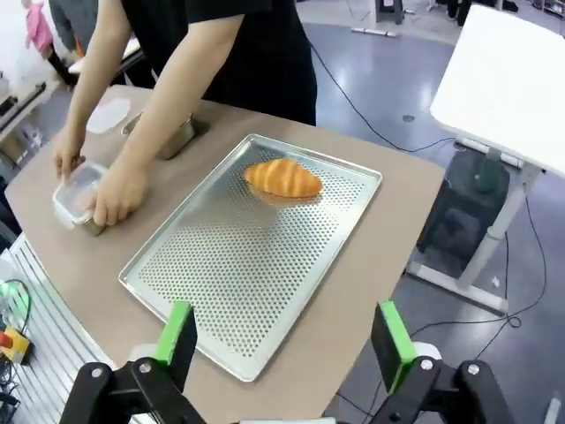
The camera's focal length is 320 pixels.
The width across the croissant works out to seven centimetres.
The estimated length of the croissant is fourteen centimetres.
Measured in 3D, the distance from the tray seen at (229,283) to the croissant seen at (282,177) is nineteen centimetres.
From the viewpoint of this photo, the tray is forty-eight centimetres away.
From the lens, the croissant is about fifty-four centimetres away.
